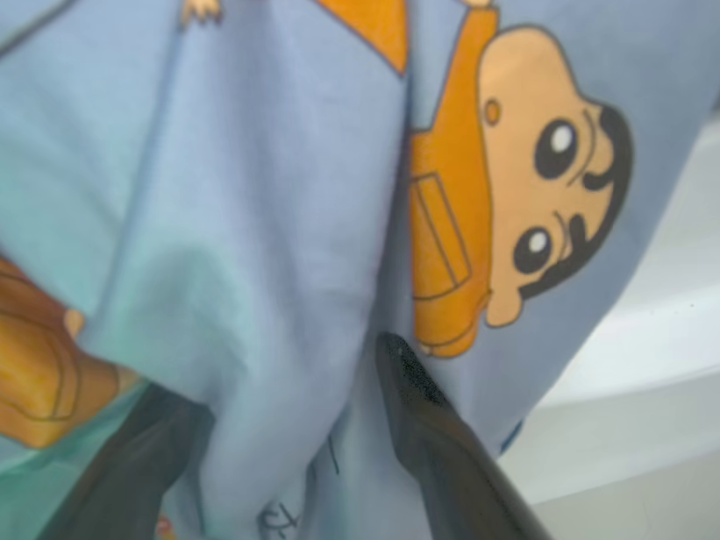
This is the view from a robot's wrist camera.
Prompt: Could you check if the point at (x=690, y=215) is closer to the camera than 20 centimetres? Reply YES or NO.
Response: YES

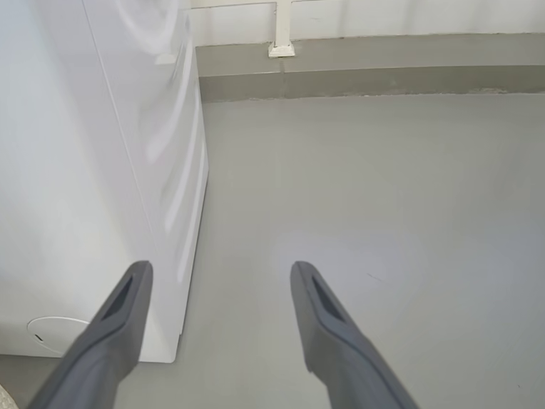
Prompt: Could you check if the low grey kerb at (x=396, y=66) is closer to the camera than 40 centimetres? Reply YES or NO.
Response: NO

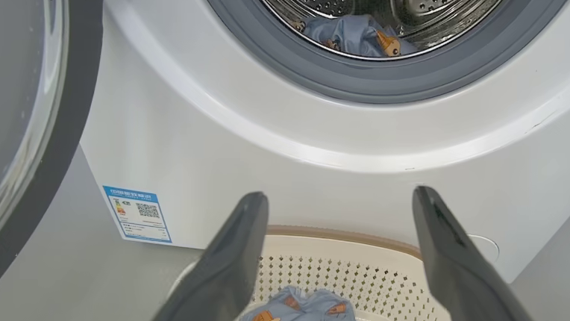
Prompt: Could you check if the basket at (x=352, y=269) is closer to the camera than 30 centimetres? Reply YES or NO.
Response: NO

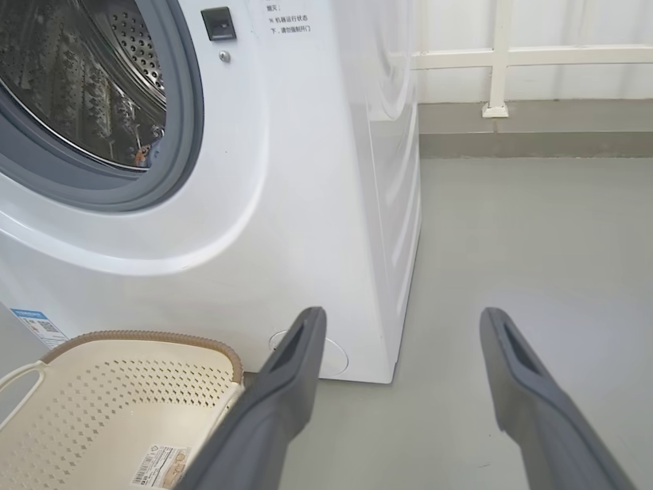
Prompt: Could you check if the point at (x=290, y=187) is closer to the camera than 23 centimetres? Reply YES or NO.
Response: NO

